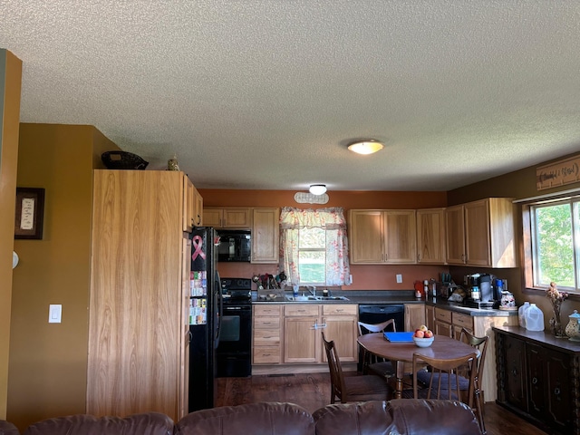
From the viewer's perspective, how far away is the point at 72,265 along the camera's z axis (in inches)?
106

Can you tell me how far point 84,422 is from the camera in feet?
4.96

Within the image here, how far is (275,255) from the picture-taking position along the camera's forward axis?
5559 millimetres

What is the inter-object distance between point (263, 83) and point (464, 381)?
9.02 feet

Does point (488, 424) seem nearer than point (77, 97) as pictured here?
No

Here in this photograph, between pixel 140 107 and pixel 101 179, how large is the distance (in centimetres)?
63

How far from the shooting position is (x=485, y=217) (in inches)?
177

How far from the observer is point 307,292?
19.0 feet

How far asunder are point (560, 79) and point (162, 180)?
8.13 ft

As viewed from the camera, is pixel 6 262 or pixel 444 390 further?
pixel 444 390

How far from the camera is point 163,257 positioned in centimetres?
278

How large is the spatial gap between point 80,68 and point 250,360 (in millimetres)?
3999

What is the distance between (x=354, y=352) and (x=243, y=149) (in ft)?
10.2

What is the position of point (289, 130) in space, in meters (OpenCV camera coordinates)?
(0.00, -0.65, 2.97)

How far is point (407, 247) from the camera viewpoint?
566 cm

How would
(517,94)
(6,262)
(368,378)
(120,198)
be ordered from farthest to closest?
1. (368,378)
2. (120,198)
3. (517,94)
4. (6,262)

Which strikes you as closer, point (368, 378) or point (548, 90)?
point (548, 90)

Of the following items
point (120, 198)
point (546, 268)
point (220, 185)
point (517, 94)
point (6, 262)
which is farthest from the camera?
point (220, 185)

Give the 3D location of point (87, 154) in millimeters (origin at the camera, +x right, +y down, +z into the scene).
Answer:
(-1416, -440, 2791)

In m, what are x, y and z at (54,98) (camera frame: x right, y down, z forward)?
(-1.39, -0.70, 2.36)

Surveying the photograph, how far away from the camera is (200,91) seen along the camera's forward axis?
2264mm

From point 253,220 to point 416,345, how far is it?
2.94 metres

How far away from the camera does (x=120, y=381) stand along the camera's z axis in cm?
268
